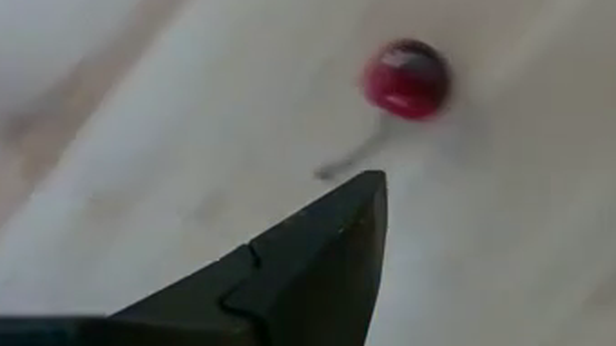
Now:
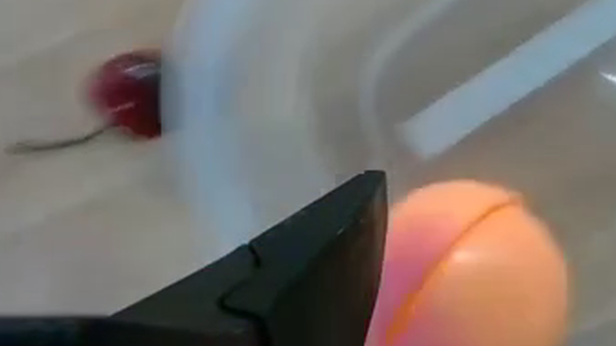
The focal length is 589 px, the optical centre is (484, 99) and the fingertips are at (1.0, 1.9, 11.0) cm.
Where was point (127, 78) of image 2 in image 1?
[388, 70]
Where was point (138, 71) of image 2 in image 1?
[394, 61]
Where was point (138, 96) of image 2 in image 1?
[398, 87]
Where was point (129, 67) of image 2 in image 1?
[387, 60]
